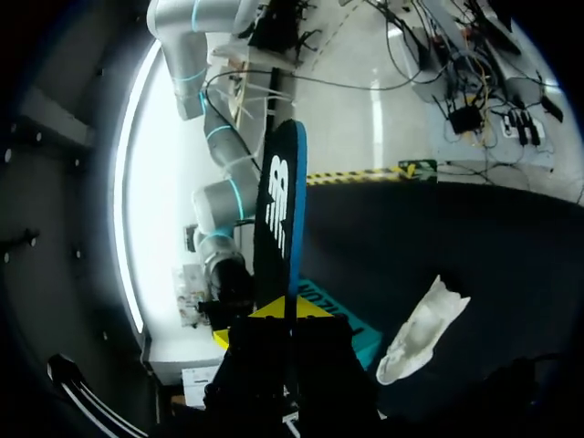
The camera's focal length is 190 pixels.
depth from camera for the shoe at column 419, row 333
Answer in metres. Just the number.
0.251
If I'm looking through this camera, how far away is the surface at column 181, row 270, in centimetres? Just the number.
270.4
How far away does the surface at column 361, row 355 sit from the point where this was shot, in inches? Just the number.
15.1
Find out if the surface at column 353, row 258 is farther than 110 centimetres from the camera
no
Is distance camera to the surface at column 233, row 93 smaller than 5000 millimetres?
yes
